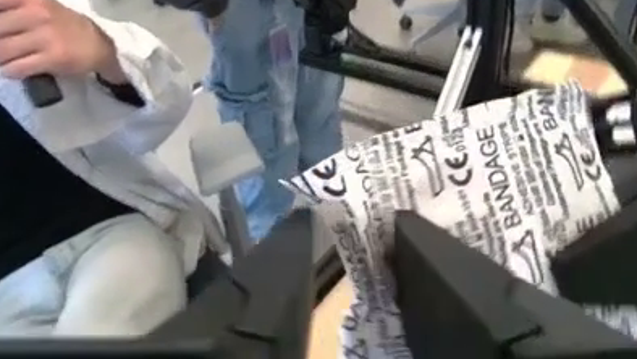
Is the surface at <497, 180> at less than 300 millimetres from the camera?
Yep

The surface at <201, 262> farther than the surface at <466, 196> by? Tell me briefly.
The surface at <201, 262> is 783 millimetres farther back.

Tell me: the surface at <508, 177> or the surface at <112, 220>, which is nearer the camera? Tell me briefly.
The surface at <508, 177>.

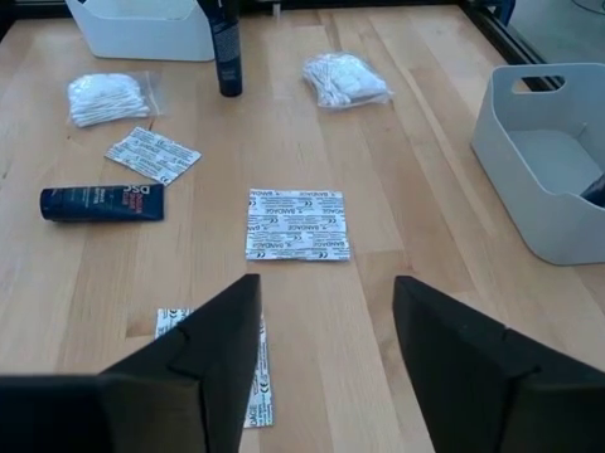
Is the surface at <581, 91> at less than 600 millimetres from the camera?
Yep

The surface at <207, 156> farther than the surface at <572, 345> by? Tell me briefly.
The surface at <207, 156> is 119 millimetres farther back.

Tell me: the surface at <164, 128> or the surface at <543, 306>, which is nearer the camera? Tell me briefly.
The surface at <543, 306>.

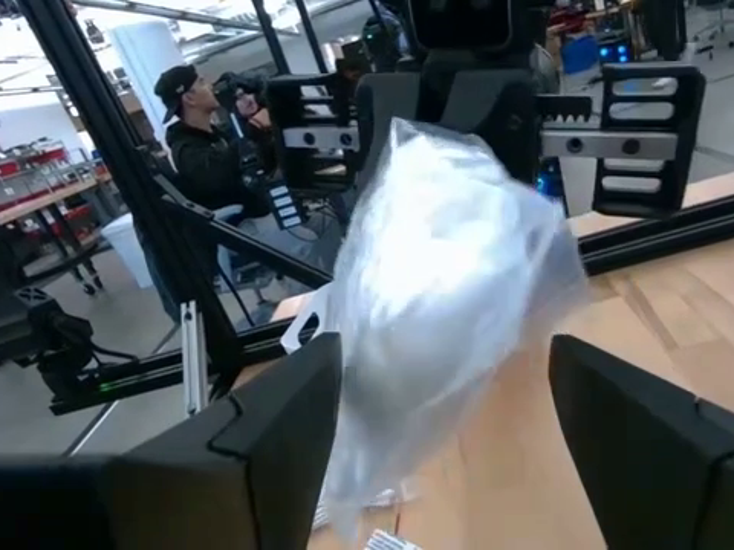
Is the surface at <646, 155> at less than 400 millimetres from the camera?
Yep

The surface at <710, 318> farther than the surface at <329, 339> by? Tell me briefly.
The surface at <710, 318> is 323 millimetres farther back.

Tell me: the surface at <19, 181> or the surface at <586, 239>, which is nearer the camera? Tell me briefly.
The surface at <586, 239>.

